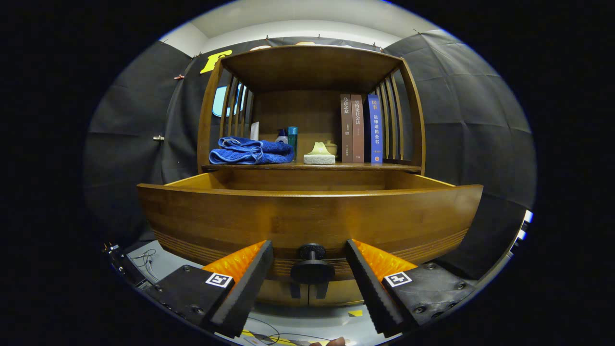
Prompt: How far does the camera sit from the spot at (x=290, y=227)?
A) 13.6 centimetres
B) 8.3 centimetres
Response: A) 13.6 centimetres

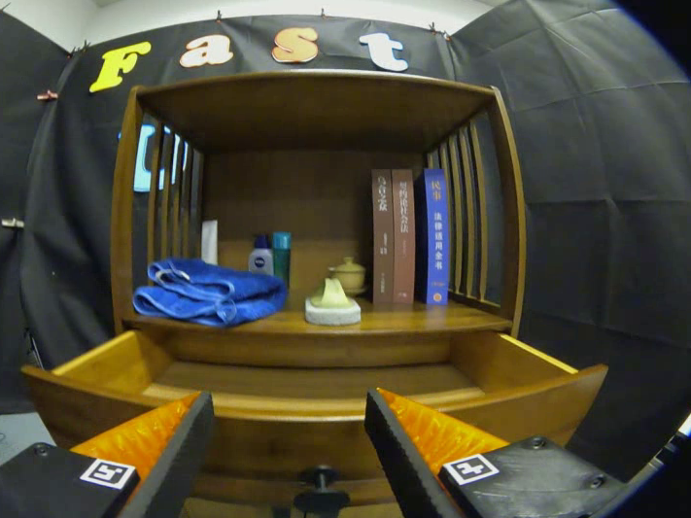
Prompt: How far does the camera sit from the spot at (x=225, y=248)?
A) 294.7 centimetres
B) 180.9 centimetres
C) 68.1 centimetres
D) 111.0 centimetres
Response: C) 68.1 centimetres

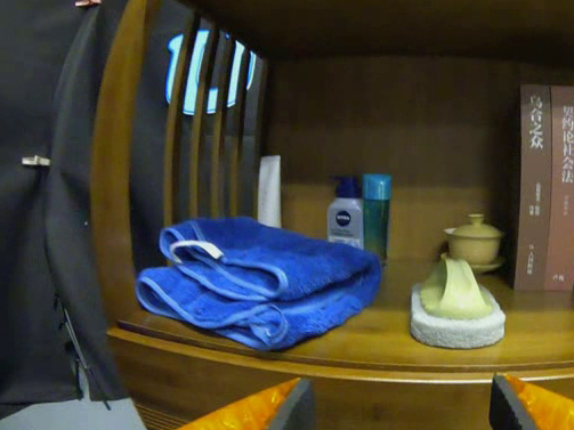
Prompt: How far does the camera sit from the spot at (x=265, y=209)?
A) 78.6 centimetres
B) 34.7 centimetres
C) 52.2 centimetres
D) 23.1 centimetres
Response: C) 52.2 centimetres

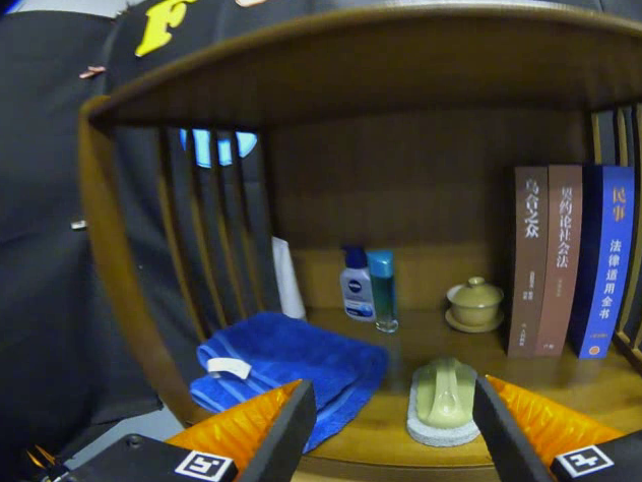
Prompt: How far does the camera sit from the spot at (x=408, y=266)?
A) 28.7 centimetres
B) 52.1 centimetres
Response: B) 52.1 centimetres

